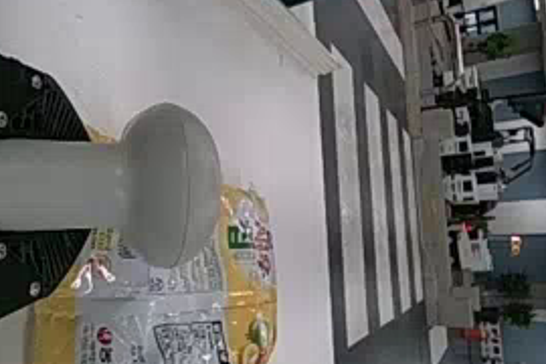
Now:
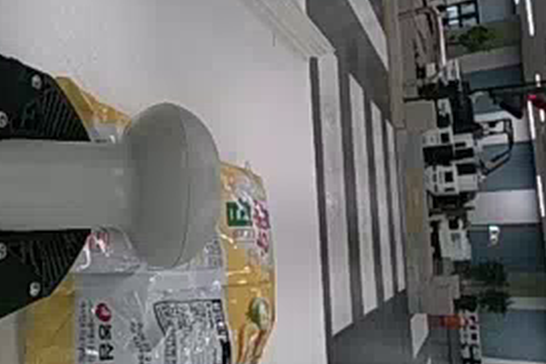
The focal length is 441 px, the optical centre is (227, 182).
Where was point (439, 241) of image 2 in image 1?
[459, 252]
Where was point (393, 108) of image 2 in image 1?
[409, 116]
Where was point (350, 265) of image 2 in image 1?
[366, 274]
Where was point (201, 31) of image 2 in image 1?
[206, 55]
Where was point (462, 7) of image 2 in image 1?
[480, 13]
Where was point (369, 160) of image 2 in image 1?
[385, 170]
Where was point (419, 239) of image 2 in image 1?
[438, 249]
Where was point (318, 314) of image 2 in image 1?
[325, 330]
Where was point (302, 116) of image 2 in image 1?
[310, 133]
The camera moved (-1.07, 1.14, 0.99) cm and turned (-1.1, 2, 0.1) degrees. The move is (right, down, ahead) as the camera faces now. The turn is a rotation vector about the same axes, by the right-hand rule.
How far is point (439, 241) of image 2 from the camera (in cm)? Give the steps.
Match in image 1: (459, 252)
Lens distortion: small
Corrected for the turn = (459, 252) rotated by (1.1, -2, -0.1) degrees = (439, 242)
Disparity in y = 242 - 241 = 1 px, too small to triangulate
Estimated depth ≈ 834.0 cm
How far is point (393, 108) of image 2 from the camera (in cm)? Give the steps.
Match in image 1: (409, 116)
Lens distortion: small
Corrected for the turn = (409, 116) rotated by (1.1, -2, -0.1) degrees = (392, 108)
Disparity in x = 392 - 393 = -1 px, too small to triangulate
Estimated depth ≈ 619.8 cm
